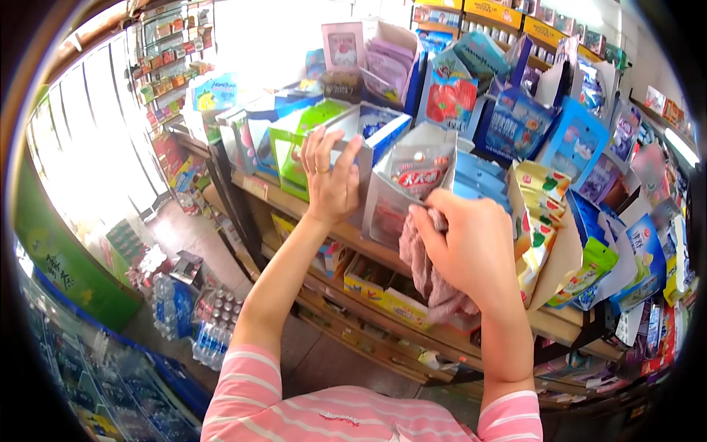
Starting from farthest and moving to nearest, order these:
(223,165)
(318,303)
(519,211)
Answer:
(318,303) → (223,165) → (519,211)

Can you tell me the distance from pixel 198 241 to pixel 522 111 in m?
2.28

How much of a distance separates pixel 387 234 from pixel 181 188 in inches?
31.66

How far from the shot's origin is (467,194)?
286 millimetres

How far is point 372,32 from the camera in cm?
31.3

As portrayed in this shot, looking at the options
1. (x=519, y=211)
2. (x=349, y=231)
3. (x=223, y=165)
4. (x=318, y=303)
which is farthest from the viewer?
(x=318, y=303)

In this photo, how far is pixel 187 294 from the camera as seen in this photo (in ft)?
3.56

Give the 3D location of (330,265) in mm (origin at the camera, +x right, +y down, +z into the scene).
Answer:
(-79, 123, 584)

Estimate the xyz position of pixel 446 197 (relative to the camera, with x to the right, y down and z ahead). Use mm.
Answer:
(73, -18, 183)

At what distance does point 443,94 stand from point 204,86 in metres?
0.50

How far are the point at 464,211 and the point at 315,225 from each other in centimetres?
21.9

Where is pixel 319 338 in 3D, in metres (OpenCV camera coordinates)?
(-0.252, 0.742, 1.235)

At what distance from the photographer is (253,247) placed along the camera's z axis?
28.06 inches

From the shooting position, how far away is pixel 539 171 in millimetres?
261

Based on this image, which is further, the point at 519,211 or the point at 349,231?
the point at 349,231

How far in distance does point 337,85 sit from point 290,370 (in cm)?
145.9

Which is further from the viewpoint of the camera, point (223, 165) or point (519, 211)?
point (223, 165)

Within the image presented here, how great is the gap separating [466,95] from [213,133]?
1.766 feet

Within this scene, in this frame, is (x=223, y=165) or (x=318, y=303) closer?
(x=223, y=165)

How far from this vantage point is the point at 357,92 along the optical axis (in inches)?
16.58

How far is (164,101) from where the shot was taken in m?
1.32

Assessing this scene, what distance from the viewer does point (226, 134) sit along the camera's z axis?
1.405 ft

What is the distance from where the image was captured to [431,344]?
576 mm
